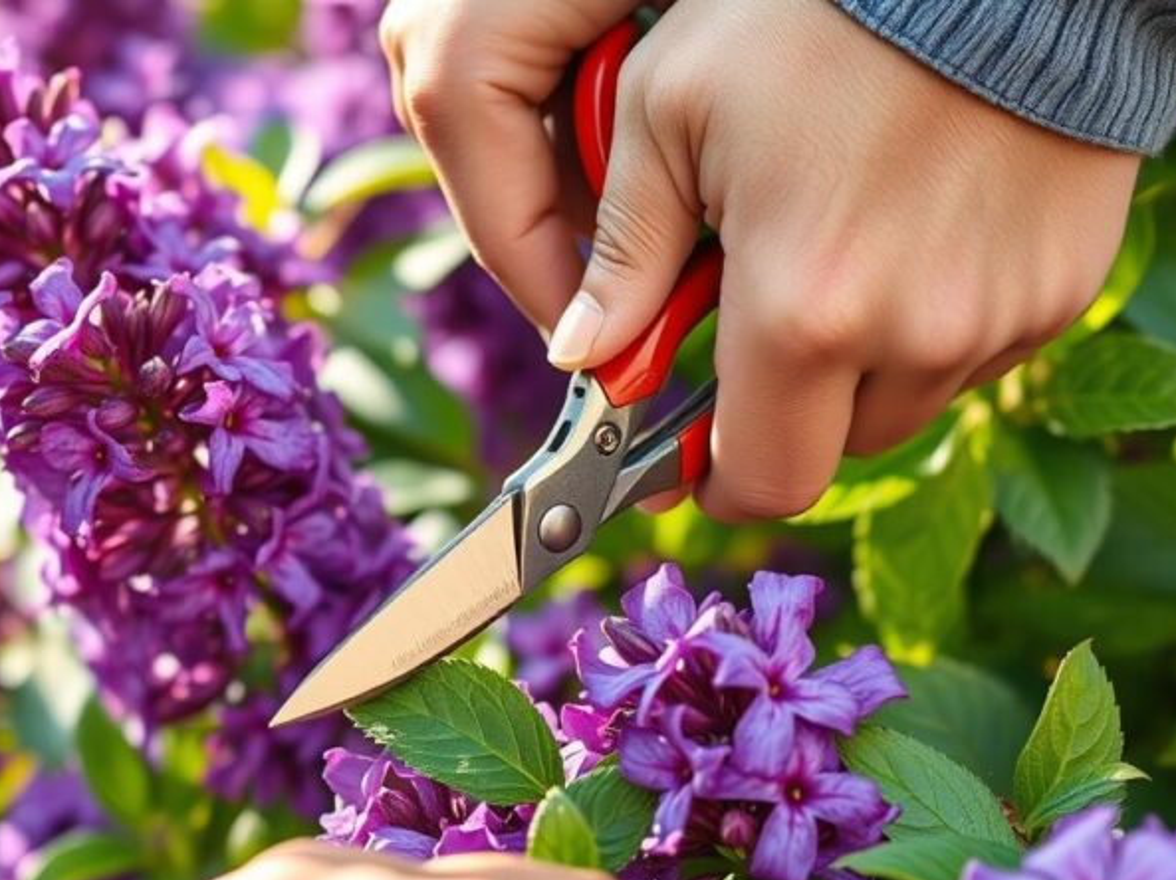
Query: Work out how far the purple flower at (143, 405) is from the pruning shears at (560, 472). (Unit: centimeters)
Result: Close to 8.0 cm.
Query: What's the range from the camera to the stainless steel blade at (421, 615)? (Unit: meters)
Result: Somewhere near 0.537 m.
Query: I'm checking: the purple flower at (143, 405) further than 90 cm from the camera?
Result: no
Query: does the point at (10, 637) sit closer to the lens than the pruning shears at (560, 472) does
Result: no
